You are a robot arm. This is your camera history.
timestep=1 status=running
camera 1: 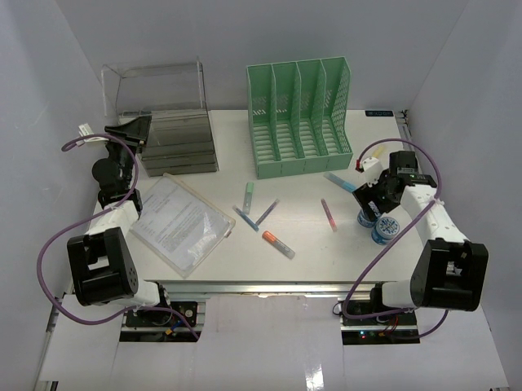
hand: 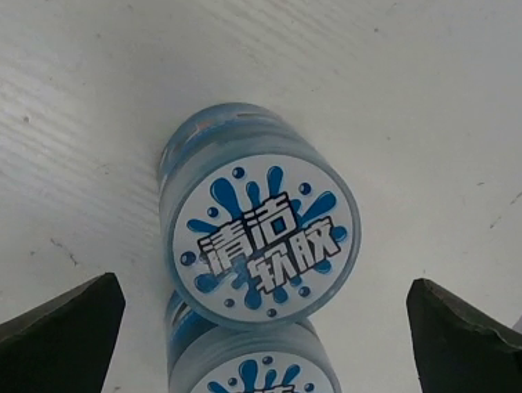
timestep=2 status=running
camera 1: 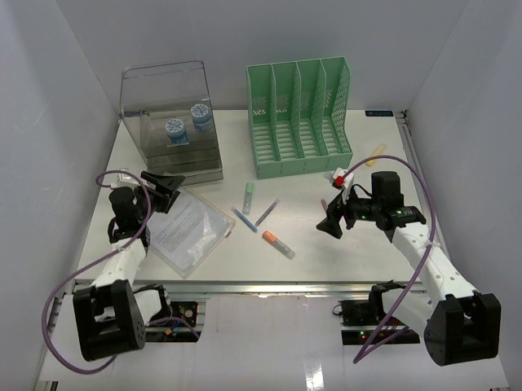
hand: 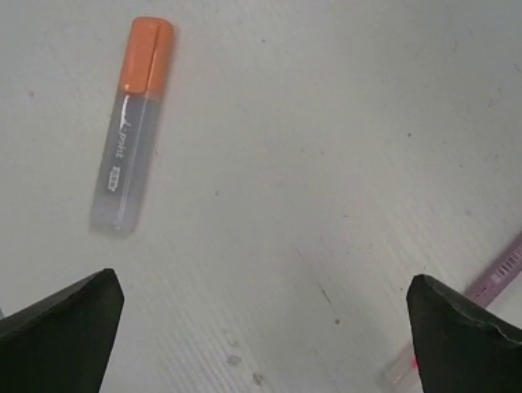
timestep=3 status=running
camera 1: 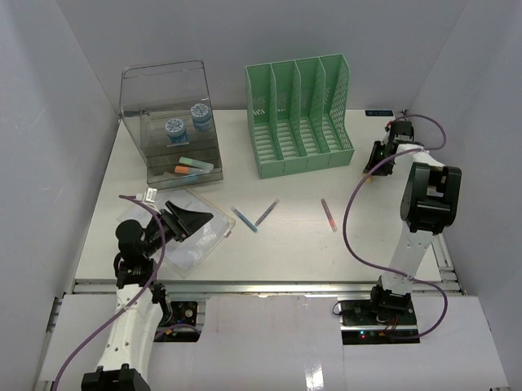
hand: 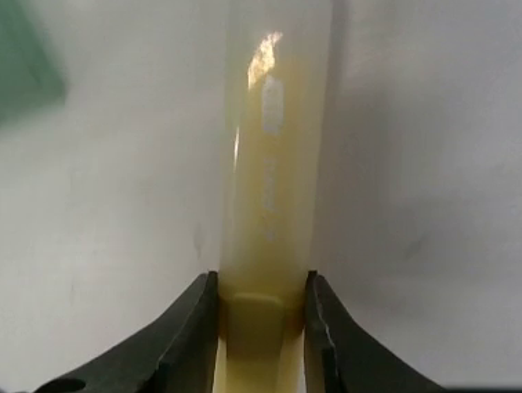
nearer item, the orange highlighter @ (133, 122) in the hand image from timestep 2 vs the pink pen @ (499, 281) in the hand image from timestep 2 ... the pink pen
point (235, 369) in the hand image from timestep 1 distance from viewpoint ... 7.3 inches
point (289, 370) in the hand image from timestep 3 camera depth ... 5.5 inches
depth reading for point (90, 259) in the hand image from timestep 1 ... 9.3 inches
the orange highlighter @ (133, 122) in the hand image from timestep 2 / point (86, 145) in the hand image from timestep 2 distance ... 1.3 inches
